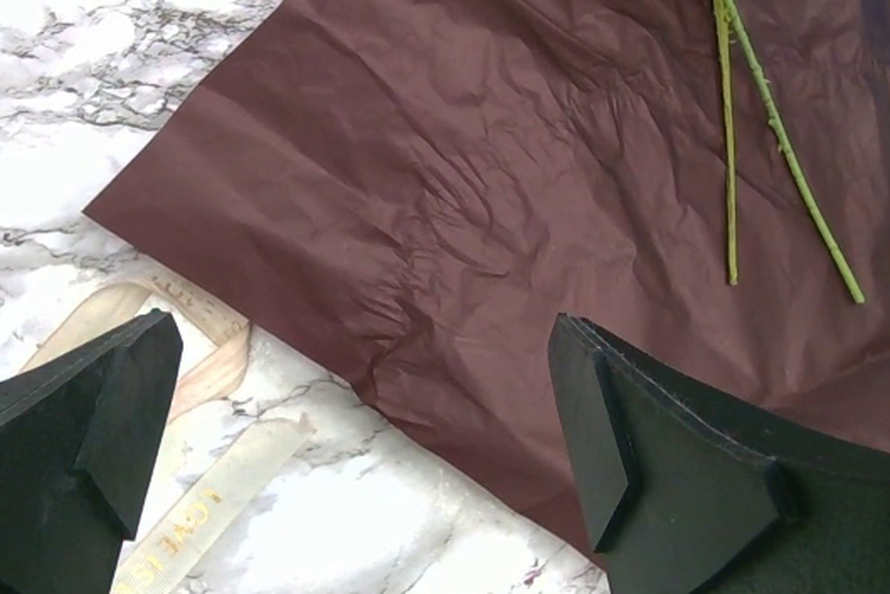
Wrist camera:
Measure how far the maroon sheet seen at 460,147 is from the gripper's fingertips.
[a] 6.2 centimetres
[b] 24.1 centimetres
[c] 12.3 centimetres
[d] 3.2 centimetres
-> b
